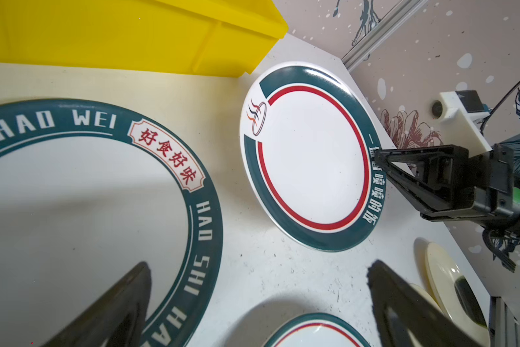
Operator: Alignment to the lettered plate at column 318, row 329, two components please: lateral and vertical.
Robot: right 5.2 centimetres, down 12.8 centimetres
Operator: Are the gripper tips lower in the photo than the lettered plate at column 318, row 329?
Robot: no
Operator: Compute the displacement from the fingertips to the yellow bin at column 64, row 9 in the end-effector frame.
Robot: left 13.3 centimetres, up 9.8 centimetres, forward 11.7 centimetres
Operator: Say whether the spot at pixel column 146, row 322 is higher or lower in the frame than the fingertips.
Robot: lower
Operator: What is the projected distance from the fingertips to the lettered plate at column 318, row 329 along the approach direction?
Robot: 4.1 centimetres
